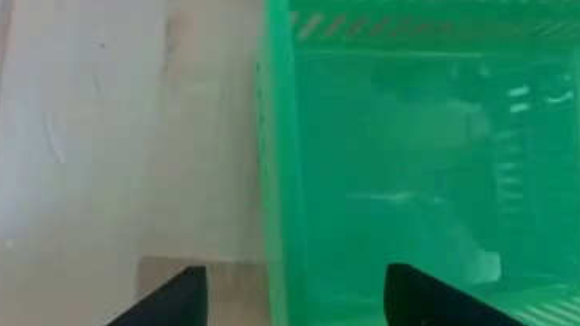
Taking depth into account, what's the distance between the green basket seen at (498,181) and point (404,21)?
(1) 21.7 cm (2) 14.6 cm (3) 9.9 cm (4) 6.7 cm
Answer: 4
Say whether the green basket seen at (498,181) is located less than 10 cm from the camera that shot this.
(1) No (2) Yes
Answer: 1
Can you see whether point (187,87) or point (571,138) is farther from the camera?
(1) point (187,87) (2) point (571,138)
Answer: 2
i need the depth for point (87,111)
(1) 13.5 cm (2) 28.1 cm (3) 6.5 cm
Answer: 1
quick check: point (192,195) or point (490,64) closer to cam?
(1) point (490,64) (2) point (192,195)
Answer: 2
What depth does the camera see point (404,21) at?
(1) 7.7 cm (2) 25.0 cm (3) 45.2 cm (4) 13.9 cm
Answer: 4
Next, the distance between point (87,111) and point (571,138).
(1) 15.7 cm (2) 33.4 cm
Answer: 1
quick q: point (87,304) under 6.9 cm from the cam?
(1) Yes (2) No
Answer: 2
